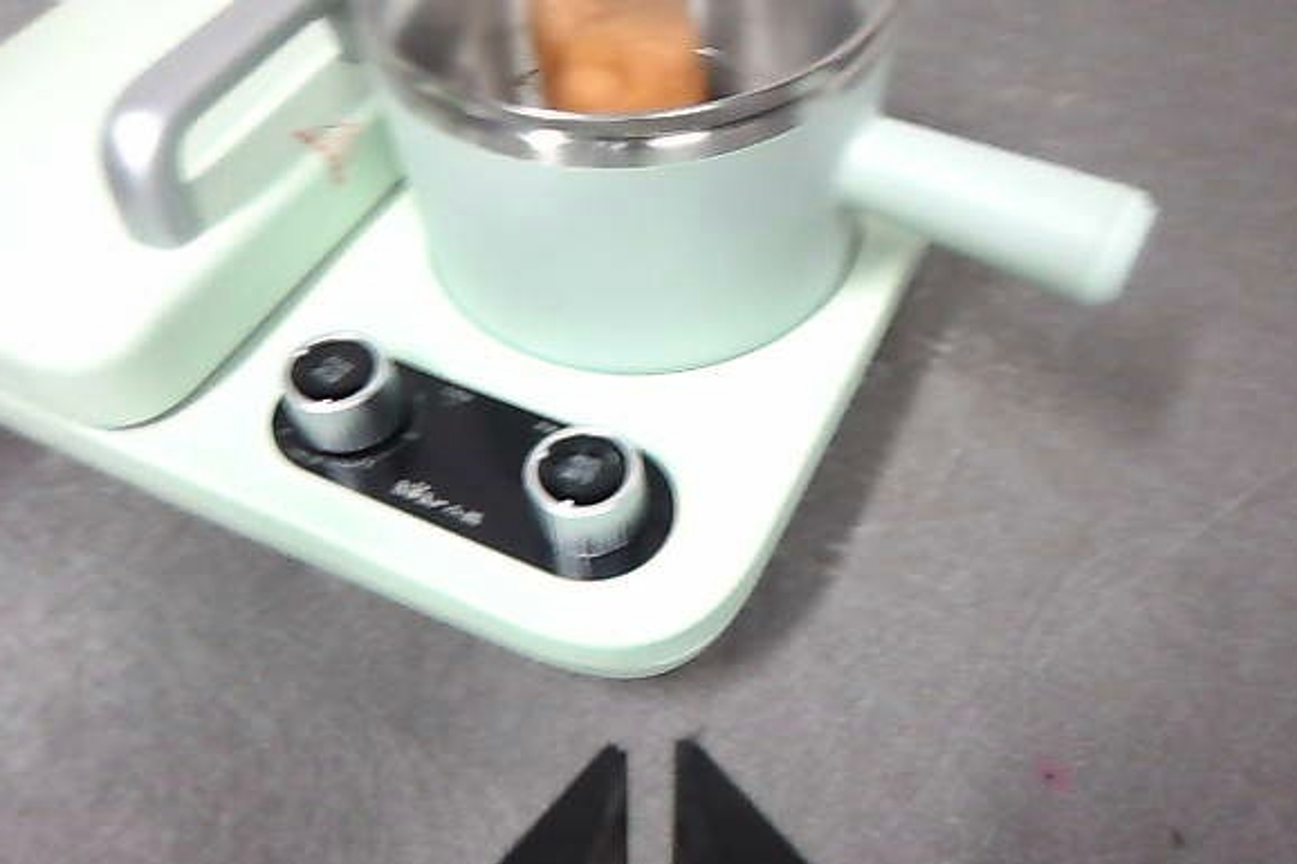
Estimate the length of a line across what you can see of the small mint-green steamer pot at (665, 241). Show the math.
Actual span ≈ 20.0 cm
Opposite edges: (411, 186), (1120, 186)
Span in the image = 1120 - 411 = 709 px
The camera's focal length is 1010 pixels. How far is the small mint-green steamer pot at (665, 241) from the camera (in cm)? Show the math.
Distance = focal length × actual span / span in the image = 1010 × 20.0 / 709 = 28.5 cm
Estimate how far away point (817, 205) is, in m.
0.295
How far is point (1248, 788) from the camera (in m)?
0.299
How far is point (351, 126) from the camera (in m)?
0.356
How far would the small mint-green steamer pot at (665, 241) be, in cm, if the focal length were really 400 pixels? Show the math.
Distance = focal length × actual span / span in the image = 400 × 20.0 / 709 = 11.3 cm
